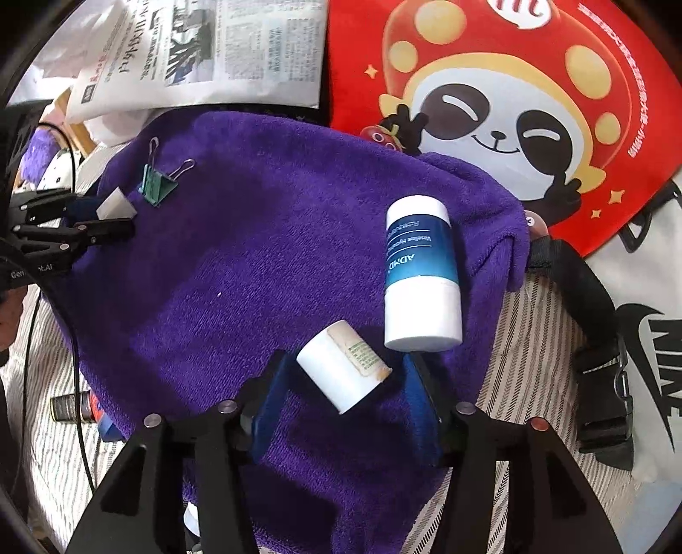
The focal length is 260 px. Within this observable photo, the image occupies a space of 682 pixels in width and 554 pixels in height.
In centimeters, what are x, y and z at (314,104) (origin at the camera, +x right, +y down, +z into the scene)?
(-2.3, -13.0, 15.0)

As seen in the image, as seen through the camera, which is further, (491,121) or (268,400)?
(491,121)

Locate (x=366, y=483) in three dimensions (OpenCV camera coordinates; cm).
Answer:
(0.9, 9.1, 9.8)

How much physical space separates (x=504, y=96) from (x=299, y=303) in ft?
0.520

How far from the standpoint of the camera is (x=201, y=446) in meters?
0.056

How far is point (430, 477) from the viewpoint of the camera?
0.254 ft

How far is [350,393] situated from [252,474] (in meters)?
0.069

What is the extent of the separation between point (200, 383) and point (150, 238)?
0.115 m

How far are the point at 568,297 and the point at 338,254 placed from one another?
0.551ft

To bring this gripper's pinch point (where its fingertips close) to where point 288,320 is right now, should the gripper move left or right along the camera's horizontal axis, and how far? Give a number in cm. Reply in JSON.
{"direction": "left", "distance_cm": 3.1}

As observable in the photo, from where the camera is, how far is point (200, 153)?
18.2 centimetres

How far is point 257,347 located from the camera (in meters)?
0.125

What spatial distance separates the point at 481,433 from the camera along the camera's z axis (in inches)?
2.45

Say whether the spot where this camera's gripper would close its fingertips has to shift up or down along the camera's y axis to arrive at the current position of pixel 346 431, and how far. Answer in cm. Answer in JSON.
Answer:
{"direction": "down", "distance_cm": 3.1}

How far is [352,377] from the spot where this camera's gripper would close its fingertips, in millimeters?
34

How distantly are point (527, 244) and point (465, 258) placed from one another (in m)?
0.038

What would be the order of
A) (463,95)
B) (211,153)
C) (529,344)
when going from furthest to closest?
(211,153)
(529,344)
(463,95)

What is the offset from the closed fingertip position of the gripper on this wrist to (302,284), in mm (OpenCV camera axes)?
(-25, -39, 10)

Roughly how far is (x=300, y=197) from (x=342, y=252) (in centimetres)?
5.1

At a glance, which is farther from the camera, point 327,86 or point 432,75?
point 327,86

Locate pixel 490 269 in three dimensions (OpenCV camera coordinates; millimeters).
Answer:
(73, -10, 119)

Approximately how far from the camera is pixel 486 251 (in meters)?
0.125

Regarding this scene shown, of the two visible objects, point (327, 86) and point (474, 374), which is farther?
point (327, 86)

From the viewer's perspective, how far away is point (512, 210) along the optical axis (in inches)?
4.68

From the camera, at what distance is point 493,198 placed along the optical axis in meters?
0.124

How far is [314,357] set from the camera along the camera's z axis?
10.2cm

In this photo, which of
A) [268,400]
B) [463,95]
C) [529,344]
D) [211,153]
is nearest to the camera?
[268,400]
